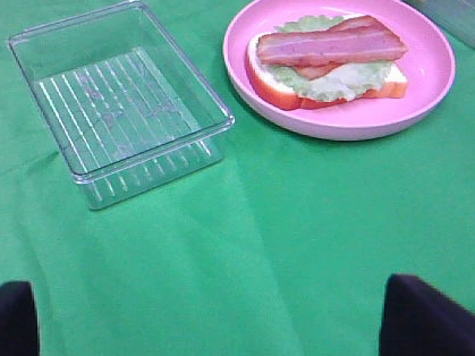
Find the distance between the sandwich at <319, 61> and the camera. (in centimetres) 50 centimetres
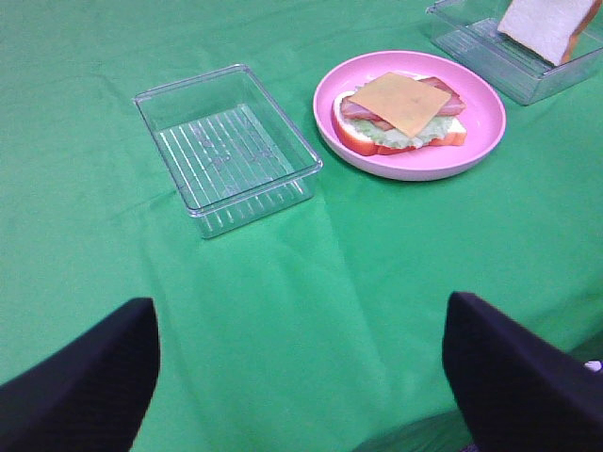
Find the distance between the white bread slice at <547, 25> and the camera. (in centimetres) 61 centimetres
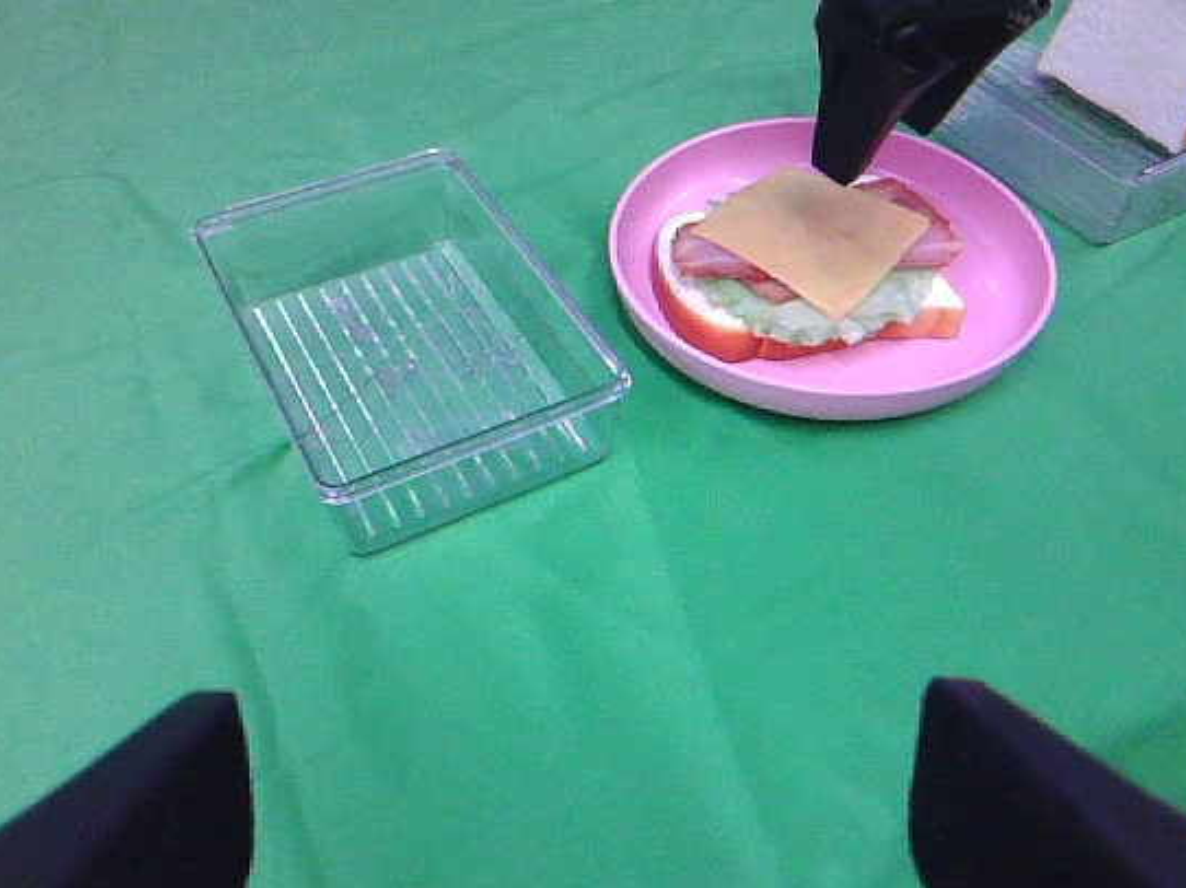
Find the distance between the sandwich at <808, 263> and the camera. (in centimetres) 50 centimetres
